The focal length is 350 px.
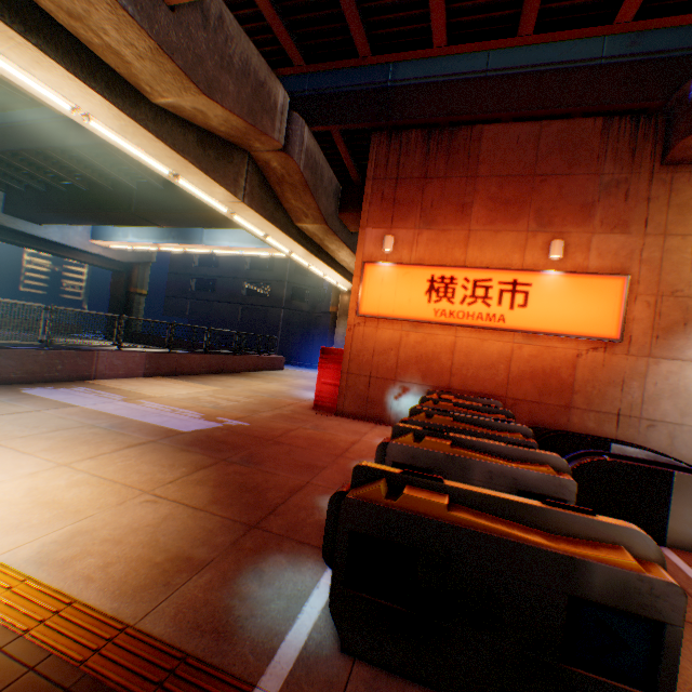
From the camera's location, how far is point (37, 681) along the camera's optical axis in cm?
195

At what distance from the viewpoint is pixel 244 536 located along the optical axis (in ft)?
11.8

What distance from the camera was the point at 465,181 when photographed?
9.86 metres

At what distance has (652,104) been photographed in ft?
28.5

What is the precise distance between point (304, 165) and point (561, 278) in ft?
27.8

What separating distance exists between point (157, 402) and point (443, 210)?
955 centimetres

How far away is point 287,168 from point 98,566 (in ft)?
36.9

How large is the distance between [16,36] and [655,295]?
44.1ft

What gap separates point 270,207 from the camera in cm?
1240

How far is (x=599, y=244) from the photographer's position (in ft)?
28.9

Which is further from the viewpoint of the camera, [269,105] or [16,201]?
[16,201]

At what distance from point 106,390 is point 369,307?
25.8 feet

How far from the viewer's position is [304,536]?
3.75 metres

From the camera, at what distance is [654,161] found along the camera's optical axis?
853cm

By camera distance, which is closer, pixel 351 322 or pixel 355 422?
pixel 355 422

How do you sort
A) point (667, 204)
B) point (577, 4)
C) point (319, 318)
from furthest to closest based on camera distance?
point (319, 318), point (667, 204), point (577, 4)

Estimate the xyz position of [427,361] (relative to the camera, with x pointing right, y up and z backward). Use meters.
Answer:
(2.35, -0.45, -9.96)

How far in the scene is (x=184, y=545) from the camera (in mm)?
3334

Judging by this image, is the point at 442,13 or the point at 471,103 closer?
the point at 442,13

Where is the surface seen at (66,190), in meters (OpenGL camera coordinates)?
(-15.95, 8.86, -19.75)

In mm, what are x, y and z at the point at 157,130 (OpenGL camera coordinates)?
(-4209, 4812, -7719)

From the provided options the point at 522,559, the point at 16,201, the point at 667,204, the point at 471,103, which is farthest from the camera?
the point at 16,201

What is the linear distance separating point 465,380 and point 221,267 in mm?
38347
